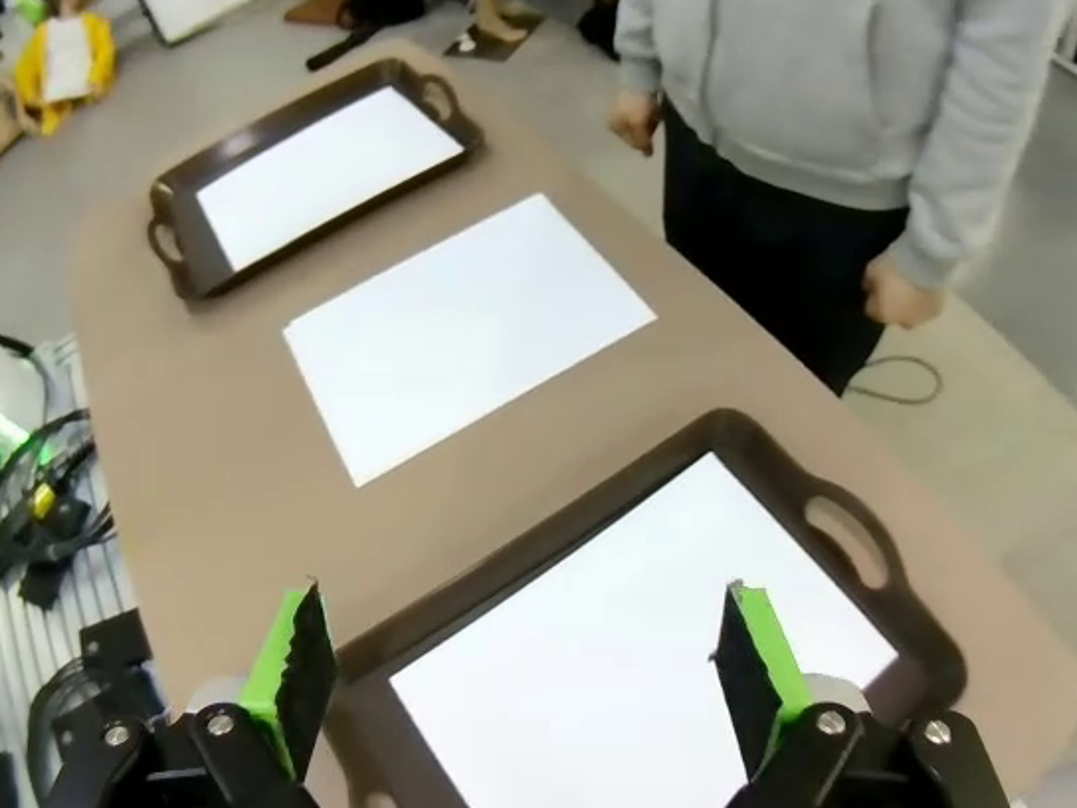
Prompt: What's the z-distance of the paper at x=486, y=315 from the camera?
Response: 665 mm

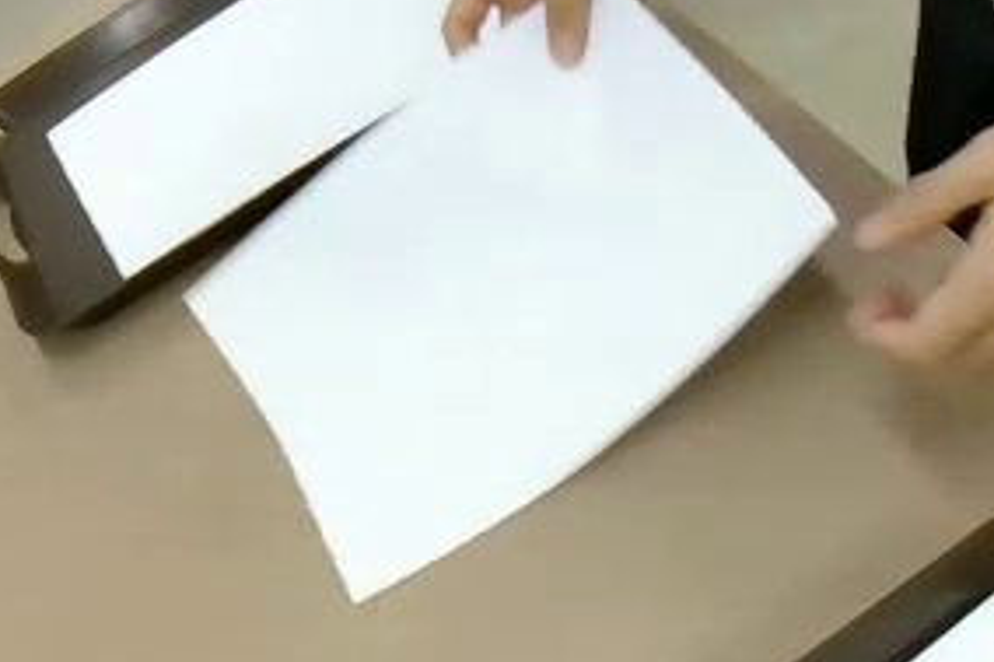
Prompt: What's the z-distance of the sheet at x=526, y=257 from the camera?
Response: 671 mm

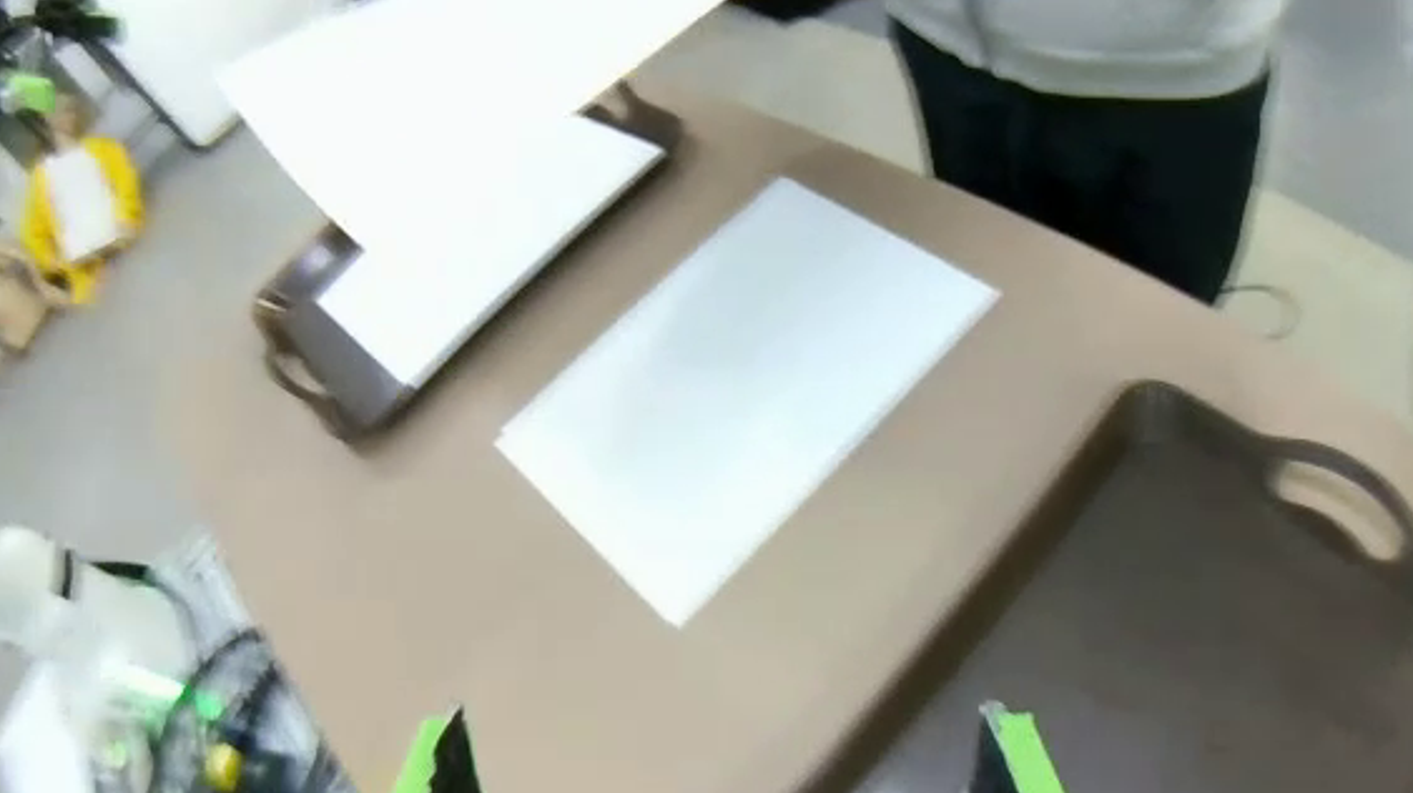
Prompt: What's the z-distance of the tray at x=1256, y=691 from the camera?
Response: 400 mm

